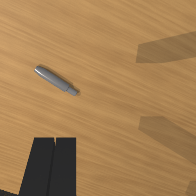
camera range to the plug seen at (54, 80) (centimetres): 19.0
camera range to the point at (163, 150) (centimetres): 24.8
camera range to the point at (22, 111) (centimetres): 21.1
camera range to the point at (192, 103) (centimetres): 22.2
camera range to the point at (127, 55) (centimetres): 19.4
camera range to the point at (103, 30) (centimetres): 18.2
